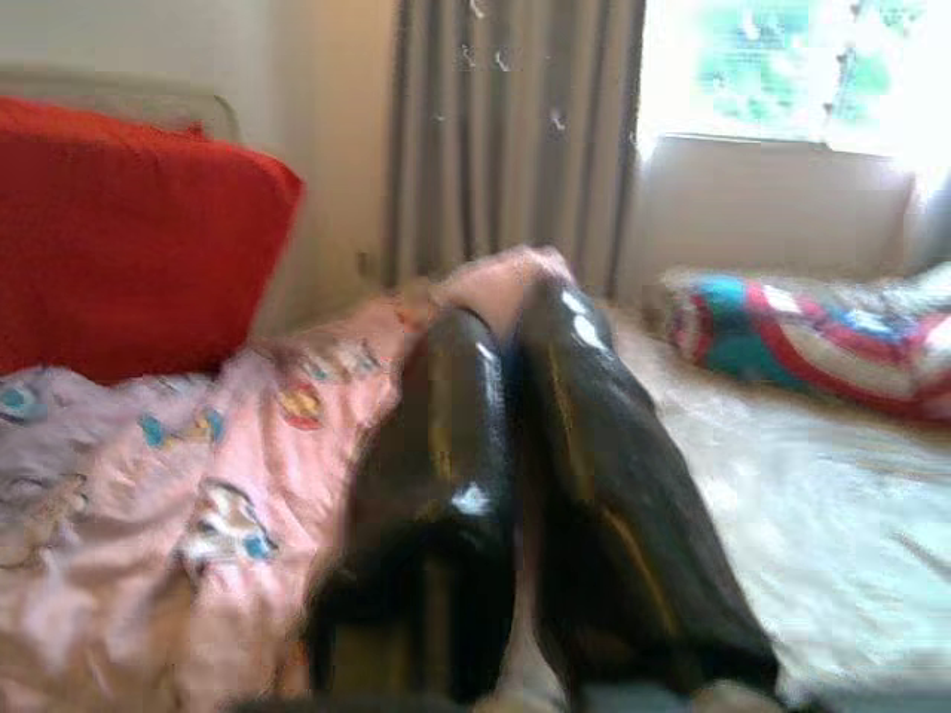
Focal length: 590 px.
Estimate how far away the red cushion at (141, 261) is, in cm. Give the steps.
True span ≈ 37.2 cm
Edge pixels: (133, 374), (152, 128)
Apparent span = √((152 − 133)² + (374 − 128)²) = 247 px
Depth = focal length × true span ÷ apparent span = 590 × 37.2 ÷ 247 = 88.9 cm
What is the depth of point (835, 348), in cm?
116.8
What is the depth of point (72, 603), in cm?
55.9
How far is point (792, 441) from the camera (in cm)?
104.4
